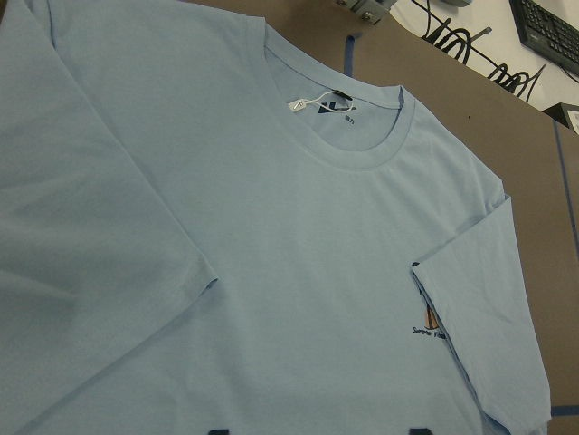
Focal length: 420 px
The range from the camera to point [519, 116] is 57 centimeters.
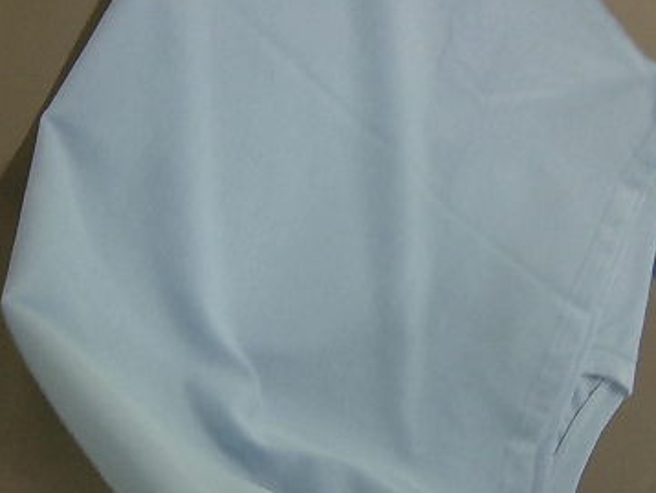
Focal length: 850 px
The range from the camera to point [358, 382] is 42 centimeters.
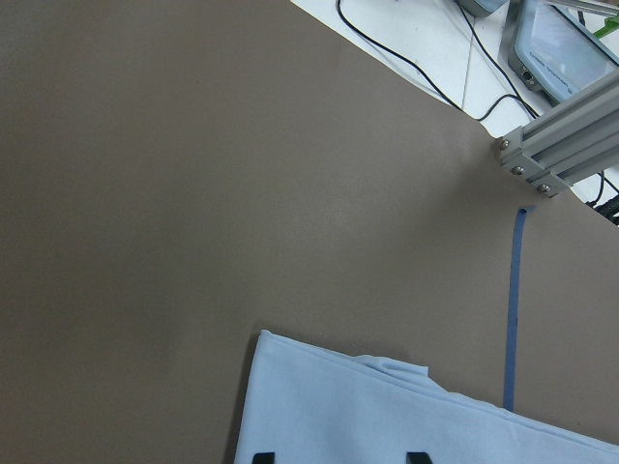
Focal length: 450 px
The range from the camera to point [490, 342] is 32 centimeters.
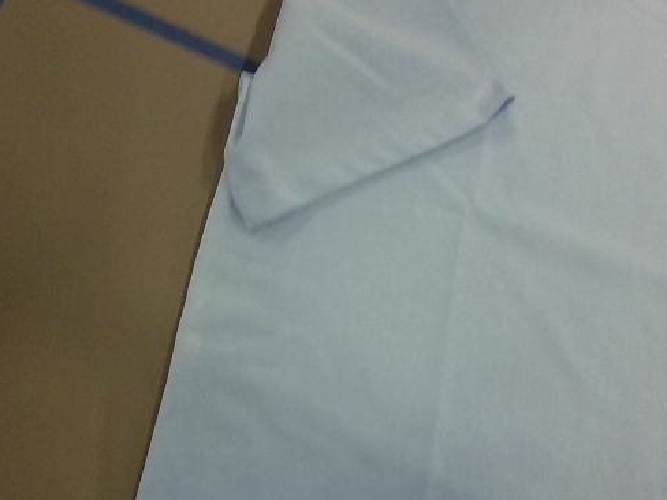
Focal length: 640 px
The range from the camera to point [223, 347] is 31 centimeters.
